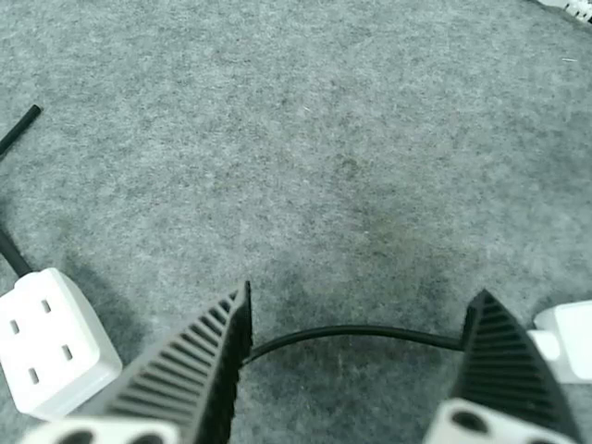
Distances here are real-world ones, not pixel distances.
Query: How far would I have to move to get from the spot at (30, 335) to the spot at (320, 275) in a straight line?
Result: 11 centimeters
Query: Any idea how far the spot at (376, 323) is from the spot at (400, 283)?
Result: 2 centimeters
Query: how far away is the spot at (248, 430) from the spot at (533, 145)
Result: 19 centimeters
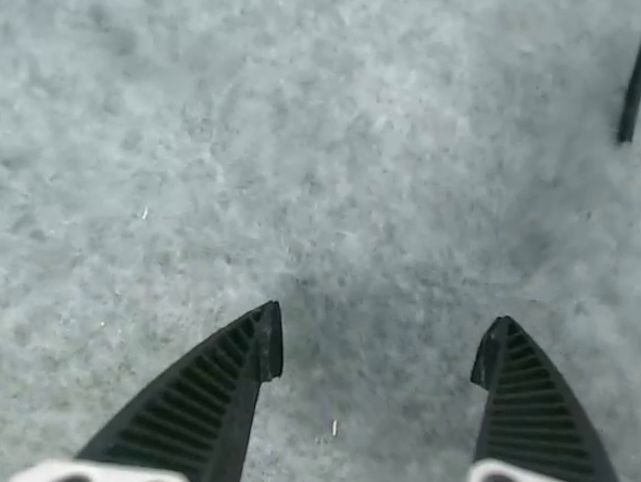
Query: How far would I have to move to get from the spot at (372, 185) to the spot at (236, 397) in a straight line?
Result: 7 centimeters
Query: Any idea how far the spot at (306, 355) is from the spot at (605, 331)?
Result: 9 centimeters
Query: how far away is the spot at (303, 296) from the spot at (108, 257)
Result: 5 centimeters
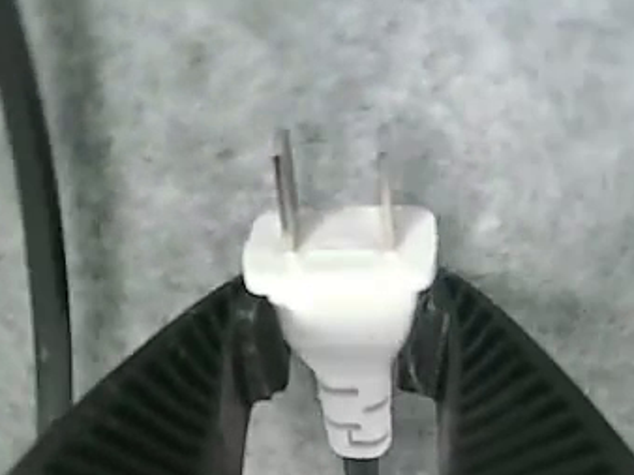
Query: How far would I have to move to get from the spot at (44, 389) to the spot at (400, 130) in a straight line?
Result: 6 centimeters
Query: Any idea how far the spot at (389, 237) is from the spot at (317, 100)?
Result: 2 centimeters
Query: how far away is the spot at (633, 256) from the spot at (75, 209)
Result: 7 centimeters
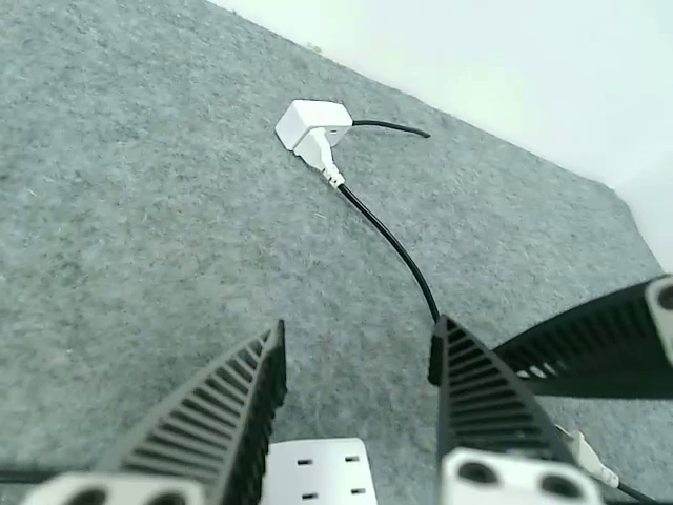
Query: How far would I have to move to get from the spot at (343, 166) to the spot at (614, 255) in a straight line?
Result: 37 centimeters
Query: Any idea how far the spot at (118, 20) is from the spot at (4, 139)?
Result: 13 centimeters
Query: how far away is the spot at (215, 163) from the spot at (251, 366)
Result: 19 centimeters
